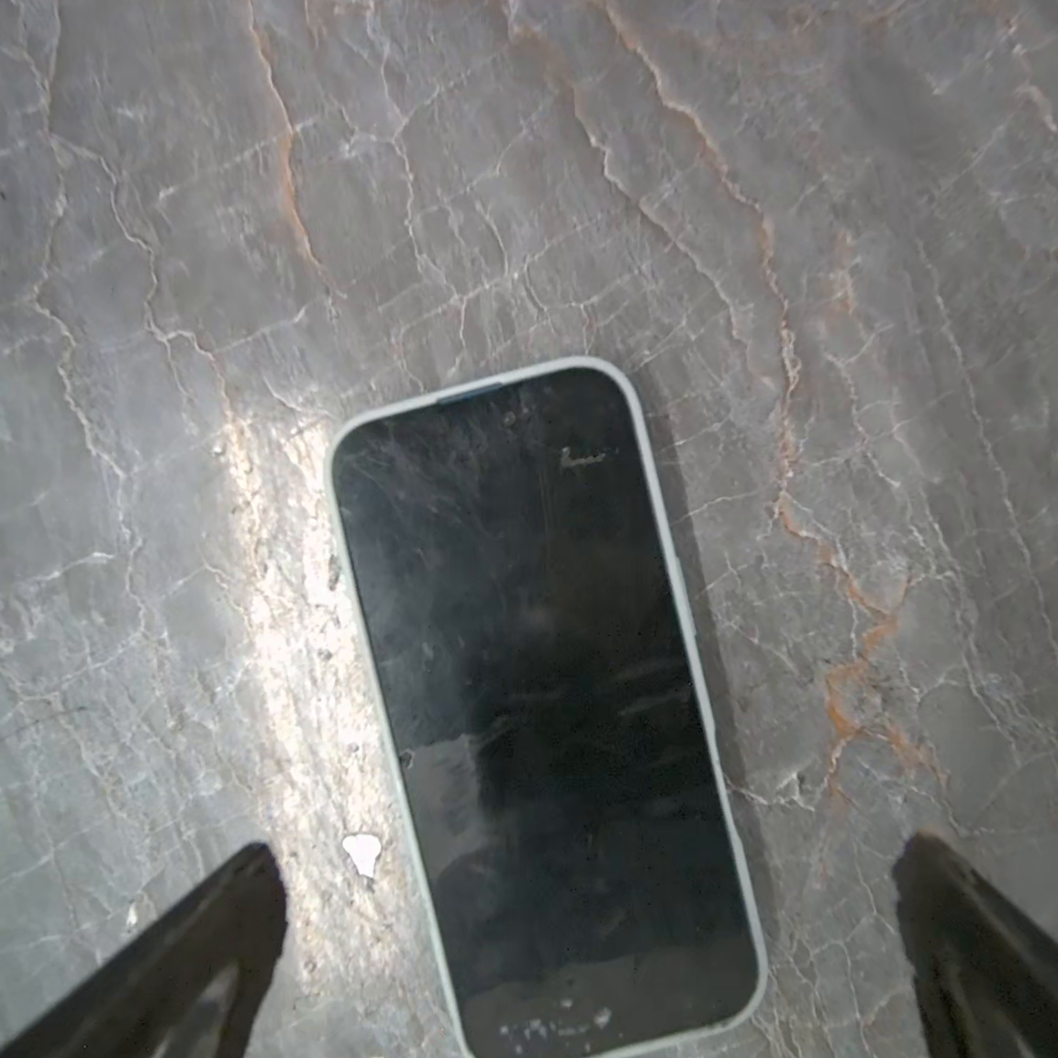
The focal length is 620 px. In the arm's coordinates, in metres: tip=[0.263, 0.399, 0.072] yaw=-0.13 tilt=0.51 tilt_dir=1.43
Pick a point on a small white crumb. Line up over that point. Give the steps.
Small white crumb: pixel (362, 850)
Spot straight below the gripper: (578, 765)
Error right in the image ~ -0.053 m
Error up in the image ~ -0.023 m
Image right, in the arm's axes = (cos(yaw), sin(yaw)) = (cos(-0.13), sin(-0.13)) = (0.992, -0.130)
Image up, in the arm's axes = (-sin(yaw), cos(yaw)) = (0.130, 0.992)
Move = error right * image right + error up * image up = -0.053 * (0.992, -0.130) + (-0.023) * (0.130, 0.992) = (-0.056, -0.016) m
Target = tip + move = (0.263, 0.399) + (-0.056, -0.016) = (0.207, 0.383) m
Distance to move = sqrt((-0.056)**2 + (-0.016)**2) = 0.058 m
Lined up already (within 0.02 m)? 0.058 >= 0.02, so no
